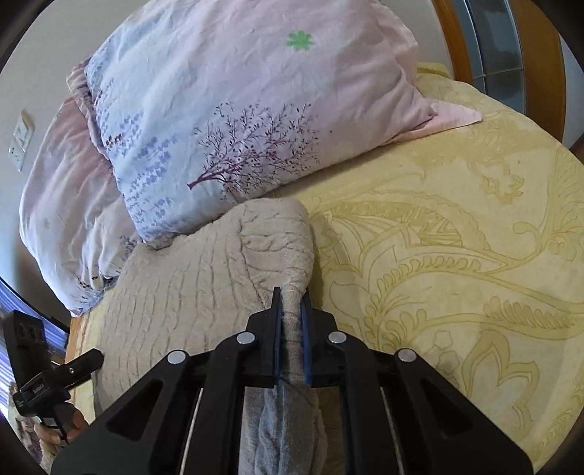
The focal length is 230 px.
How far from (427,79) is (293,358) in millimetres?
417

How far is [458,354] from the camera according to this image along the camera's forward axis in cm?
8.2

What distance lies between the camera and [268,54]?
14.5 centimetres

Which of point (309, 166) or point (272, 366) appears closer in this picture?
point (272, 366)

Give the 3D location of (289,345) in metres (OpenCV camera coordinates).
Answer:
(-0.001, 0.048, 0.091)

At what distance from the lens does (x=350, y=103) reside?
16.5cm

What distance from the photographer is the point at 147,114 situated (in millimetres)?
177

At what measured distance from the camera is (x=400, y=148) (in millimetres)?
194

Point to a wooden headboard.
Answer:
[544, 55]

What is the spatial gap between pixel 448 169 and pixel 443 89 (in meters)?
0.195

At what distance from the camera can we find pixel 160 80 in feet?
0.523

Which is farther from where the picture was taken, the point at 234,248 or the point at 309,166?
the point at 309,166

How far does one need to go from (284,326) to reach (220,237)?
108mm

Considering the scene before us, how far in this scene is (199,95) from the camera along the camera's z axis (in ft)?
0.535

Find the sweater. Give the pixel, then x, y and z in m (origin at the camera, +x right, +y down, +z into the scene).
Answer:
[190,278], at (-0.080, 0.032, 0.164)

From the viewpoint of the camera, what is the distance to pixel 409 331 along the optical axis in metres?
0.105

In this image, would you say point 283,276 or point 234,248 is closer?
point 283,276

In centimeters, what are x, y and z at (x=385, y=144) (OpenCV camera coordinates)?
(9.8, -9.7, 20.7)

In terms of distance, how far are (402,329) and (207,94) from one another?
234 mm
